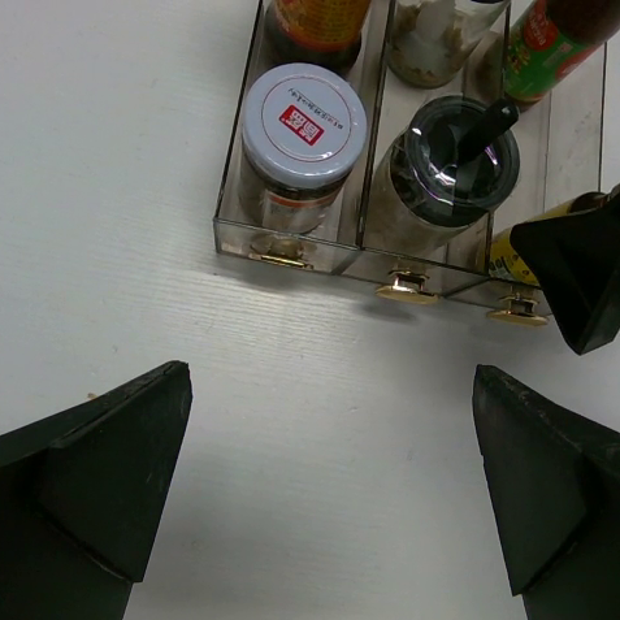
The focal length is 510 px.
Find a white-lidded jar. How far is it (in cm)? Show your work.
Location: (303, 117)
Edges: (243, 146), (360, 150)
Apparent size = sqrt((360 - 243)^2 + (150 - 146)^2) = 117 px
Actual size ≈ 5.7 cm
Depth = focal length * actual size / apparent size = 510 * 5.7 / 117 = 24.8 cm
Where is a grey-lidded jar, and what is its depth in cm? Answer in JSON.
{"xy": [425, 198], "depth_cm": 24.7}
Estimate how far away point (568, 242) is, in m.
0.229
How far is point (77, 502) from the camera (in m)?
0.088
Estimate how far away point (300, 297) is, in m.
0.336
